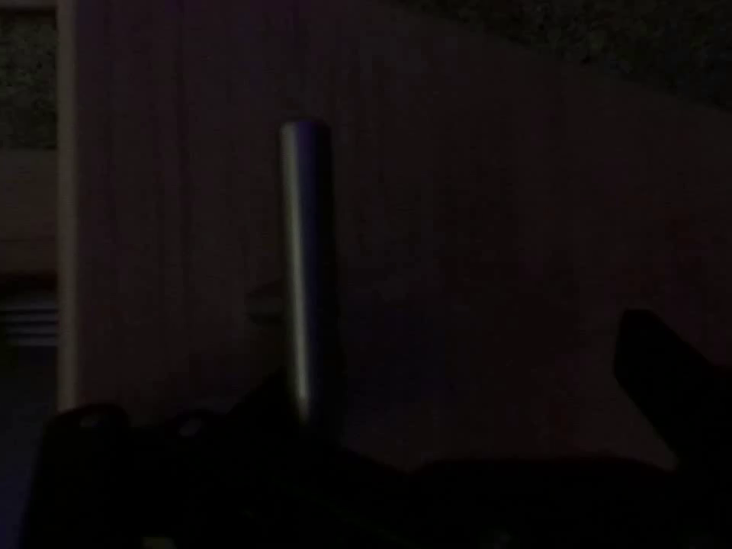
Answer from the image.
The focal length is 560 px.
Prompt: What's the distance from my viewpoint to the spot at pixel x=515, y=22? I need it in centimetres. Format: JSON
Response: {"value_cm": 62.8}

Prompt: So how far is the spot at pixel x=40, y=271 from the spot at pixel x=514, y=21? I need it in centimetres. Format: JSON
Response: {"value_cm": 55.1}

Prompt: So which is further, the spot at pixel x=40, y=271 or the spot at pixel x=20, y=59? Format: JSON
Response: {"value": "spot at pixel x=20, y=59"}

Prompt: Camera distance of the spot at pixel x=20, y=81? I need it in centimetres. Format: JSON
Response: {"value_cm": 55.1}

